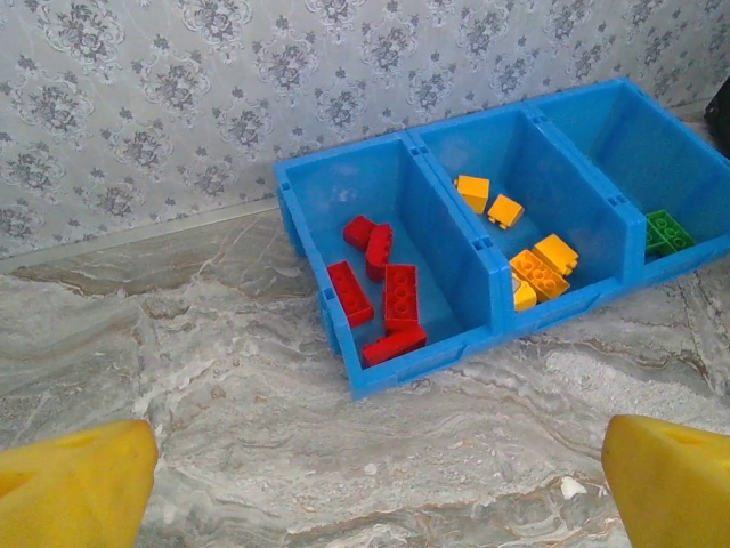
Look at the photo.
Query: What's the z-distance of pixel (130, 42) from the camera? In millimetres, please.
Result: 411 millimetres.
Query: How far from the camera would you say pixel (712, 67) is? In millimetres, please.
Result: 695 millimetres.
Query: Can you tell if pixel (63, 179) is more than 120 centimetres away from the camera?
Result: Nope.
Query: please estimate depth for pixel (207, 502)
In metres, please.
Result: 0.387 metres.
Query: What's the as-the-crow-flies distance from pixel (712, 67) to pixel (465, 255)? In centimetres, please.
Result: 60.7 centimetres.
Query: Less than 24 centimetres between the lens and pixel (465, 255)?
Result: Nope.
